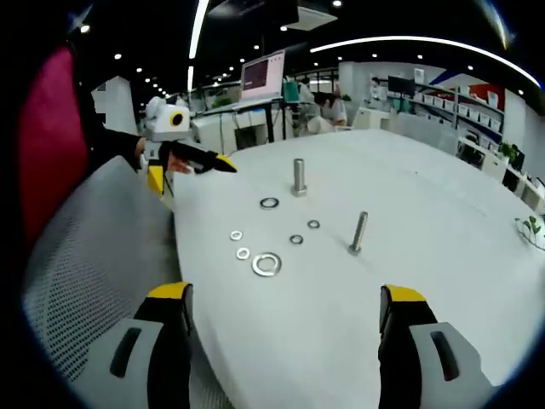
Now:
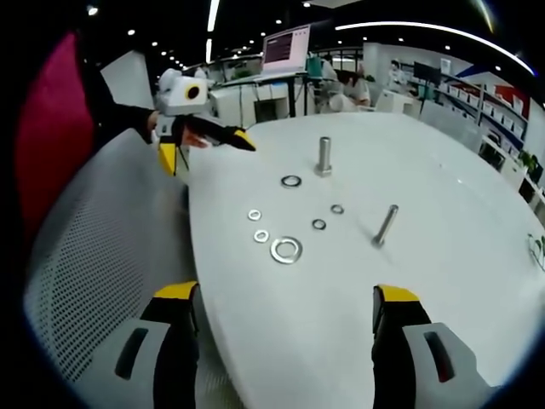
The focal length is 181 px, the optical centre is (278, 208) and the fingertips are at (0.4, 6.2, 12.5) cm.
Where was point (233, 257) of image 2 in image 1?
[218, 274]
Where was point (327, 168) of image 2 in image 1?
[302, 188]
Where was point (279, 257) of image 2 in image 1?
[260, 271]
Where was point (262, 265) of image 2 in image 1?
[245, 280]
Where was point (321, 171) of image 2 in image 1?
[297, 191]
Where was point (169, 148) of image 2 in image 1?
[158, 170]
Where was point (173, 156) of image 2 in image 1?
[161, 178]
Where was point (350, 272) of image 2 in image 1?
[329, 280]
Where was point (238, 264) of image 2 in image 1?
[223, 280]
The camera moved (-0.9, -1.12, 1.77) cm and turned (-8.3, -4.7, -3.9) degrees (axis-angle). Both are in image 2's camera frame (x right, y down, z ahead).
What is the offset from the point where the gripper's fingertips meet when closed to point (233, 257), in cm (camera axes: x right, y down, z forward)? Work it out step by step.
Match in image 1: (218, 274)
Lens distortion: too large to triangulate
Depth ≈ 20.1 cm
Right of the camera ≈ -5.2 cm
Down from the camera ≈ 5.8 cm
From the fingertips = (right, down, depth) - fingertips = (-5.2, 5.8, 20.1) - (0.4, 6.2, 12.5) = (-5.6, -0.4, 7.6) cm
Between the fingers? no
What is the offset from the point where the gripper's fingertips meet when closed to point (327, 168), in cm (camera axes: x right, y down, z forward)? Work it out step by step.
Match in image 1: (302, 188)
Lens distortion: small
Without the rotation = (302, 188) rotated by (8.3, 4.7, 3.9) degrees = (320, 163)
Parallax in x = 320 - 327 = -7 px, too small to triangulate
Depth ≈ 29.8 cm
Right of the camera ≈ 8.4 cm
Down from the camera ≈ -6.9 cm
From the fingertips = (right, down, depth) - fingertips = (8.4, -6.9, 29.8) - (0.4, 6.2, 12.5) = (8.0, -13.1, 17.3) cm
Between the fingers? no
